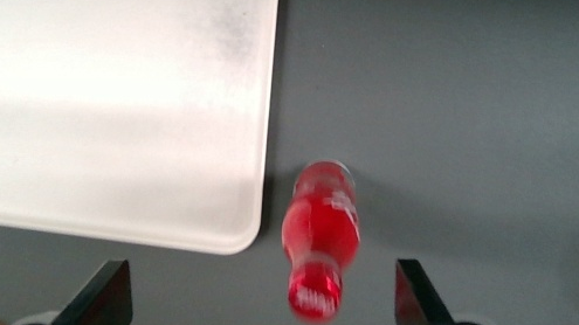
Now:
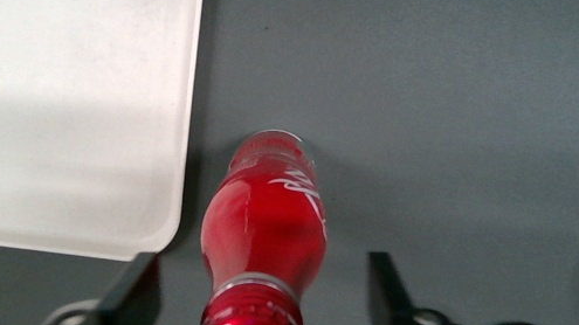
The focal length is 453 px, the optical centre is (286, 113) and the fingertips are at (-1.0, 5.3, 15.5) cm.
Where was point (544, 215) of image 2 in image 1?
[537, 221]
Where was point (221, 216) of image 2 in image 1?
[294, 223]
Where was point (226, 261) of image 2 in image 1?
[298, 249]
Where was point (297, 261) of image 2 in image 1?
[340, 251]
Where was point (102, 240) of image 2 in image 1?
[206, 238]
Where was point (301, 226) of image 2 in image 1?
[342, 230]
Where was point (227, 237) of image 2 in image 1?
[298, 236]
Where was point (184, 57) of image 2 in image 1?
[260, 111]
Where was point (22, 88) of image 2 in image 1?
[150, 133]
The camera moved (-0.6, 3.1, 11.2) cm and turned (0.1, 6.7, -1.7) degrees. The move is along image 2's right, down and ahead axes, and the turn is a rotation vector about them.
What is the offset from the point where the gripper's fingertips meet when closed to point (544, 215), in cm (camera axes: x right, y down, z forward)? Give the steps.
In image 1: (537, 221)
Lens distortion: small
With the camera's turn undone = (537, 221) rotated by (-0.1, -6.7, 1.7) degrees = (469, 222)
Disparity in x = 469 − 544 = -75 px
Pixels from centre = 469 − 286 = 183 px
Depth = (focal length × move right − pixels from centre × move ahead) ÷ disparity = (453 × (-0.6) − 183 × 11.2) ÷ (-75) = (-271.8 − 2049.6) ÷ (-75) = -2321.4 ÷ (-75) = 31.0 cm
Right of the camera ≈ 17.9 cm
Down from the camera ≈ 7.0 cm
Offset = (right, down, depth) − fingertips = (17.9, 7.0, 31.0) − (-1.0, 5.3, 15.5) = (18.9, 1.7, 15.5) cm
Is that point where the fingertips would close? no
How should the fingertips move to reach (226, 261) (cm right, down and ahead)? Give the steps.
In image 1: (298, 249)
Lens distortion: small
With the camera's turn undone = (298, 249) rotated by (-0.1, -6.7, 1.7) degrees = (241, 250)
Disparity in x = 241 − 226 = 15 px
Pixels from centre = 241 − 286 = -45 px
Depth = (focal length × move right − pixels from centre × move ahead) ÷ disparity = (453 × (-0.6) − (-45) × 11.2) ÷ 15 = (-271.8 − (-504)) ÷ 15 = 232.2 ÷ 15 = 15.5 cm
Right of the camera = (x − centre x) × depth ÷ focal length = (226 − 286) × 15.5 ÷ 453 = -2.1 cm
Down from the camera = (y − centre y) × depth ÷ focal length = (261 − 113) × 15.5 ÷ 453 = 5.1 cm
Offset = (right, down, depth) − fingertips = (-2.1, 5.1, 15.5) − (-1.0, 5.3, 15.5) = (-1.1, -0.2, 0.0) cm
Is that point where the fingertips would close? yes
